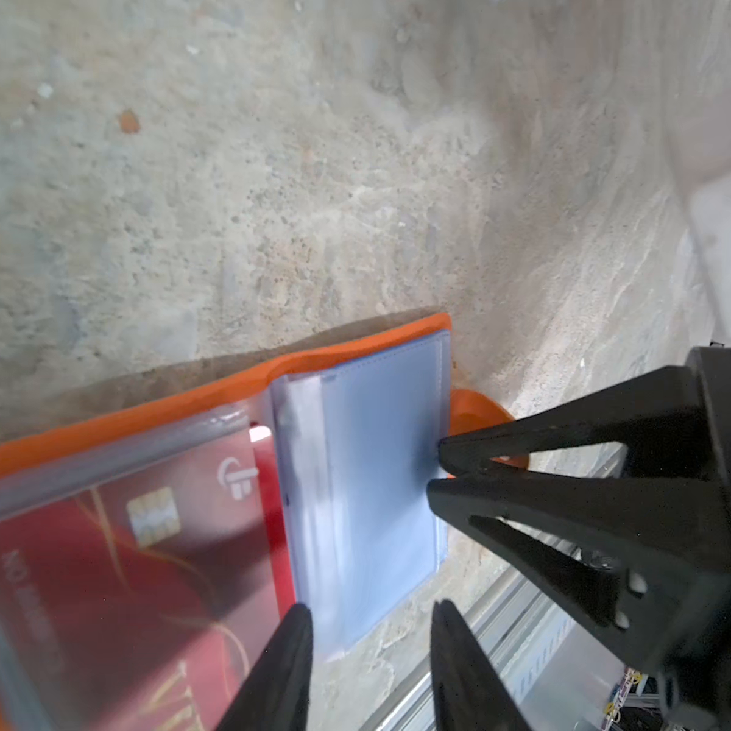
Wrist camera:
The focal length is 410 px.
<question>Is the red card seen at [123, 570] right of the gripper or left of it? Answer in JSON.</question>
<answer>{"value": "left"}</answer>
